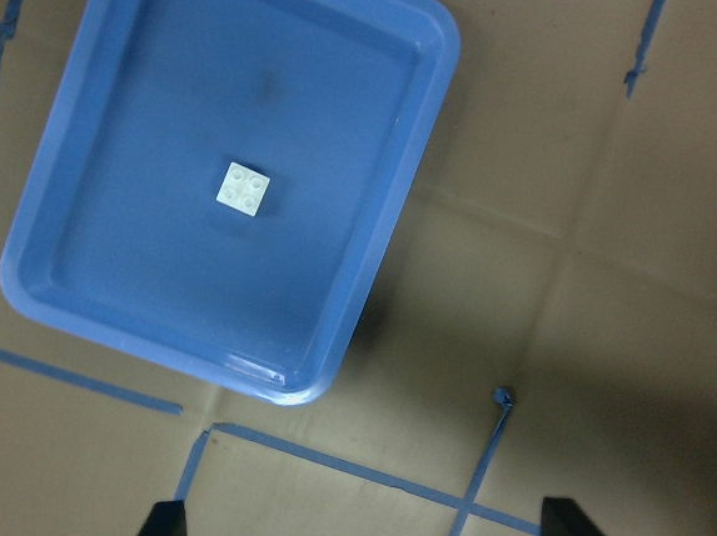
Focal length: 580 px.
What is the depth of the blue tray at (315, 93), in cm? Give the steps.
Actual span ≈ 25.1 cm
Edges: (56, 99), (397, 215)
Apparent span = √((397 − 56)² + (215 − 99)²) = 360 px
Distance = focal length × actual span ÷ apparent span = 580 × 25.1 ÷ 360 = 40.4 cm
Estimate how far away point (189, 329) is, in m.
0.458
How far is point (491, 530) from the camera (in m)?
0.503
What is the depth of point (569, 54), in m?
0.467
